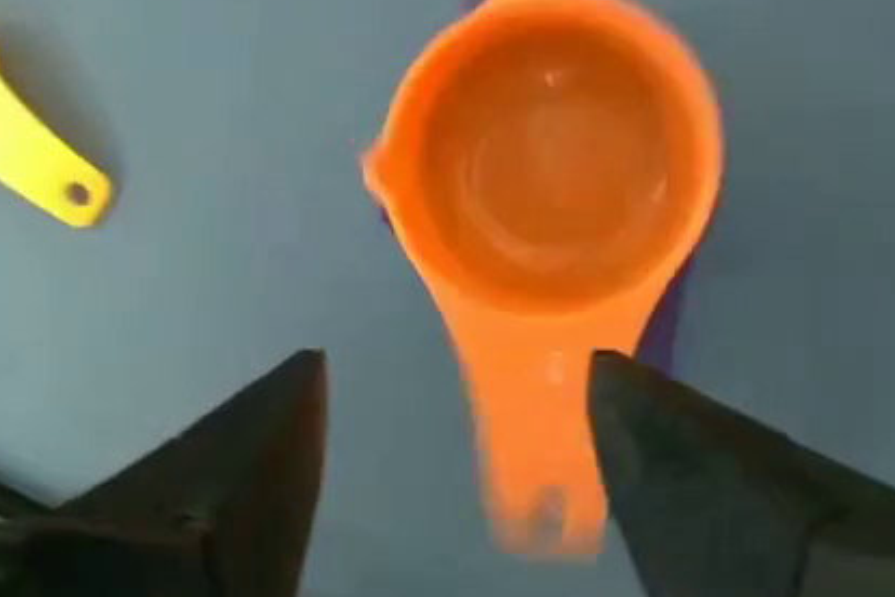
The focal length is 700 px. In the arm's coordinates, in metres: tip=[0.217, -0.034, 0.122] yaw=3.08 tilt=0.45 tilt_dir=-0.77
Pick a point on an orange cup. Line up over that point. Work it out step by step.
Orange cup: at (550, 165)
Spot straight below the gripper: (538, 311)
Gap right in the image ≈ -0.003 m
Gap up in the image ≈ 0.041 m
Image right, in the arm's axes = (cos(yaw), sin(yaw)) = (cos(3.08), sin(3.08)) = (-0.998, 0.062)
Image up, in the arm's axes = (-sin(yaw), cos(yaw)) = (-0.062, -0.998)
Move = gap right · image right + gap up · image up = -0.003 · (-0.998, 0.062) + 0.041 · (-0.062, -0.998) = (0.000, -0.041) m
Target = tip + move = (0.217, -0.034) + (0.000, -0.041) = (0.217, -0.075) m
Length of the move = √(0.000² + (-0.041)²) = 0.041 m
Already lined up (within 0.02 m)? 0.041 ≥ 0.02, so no
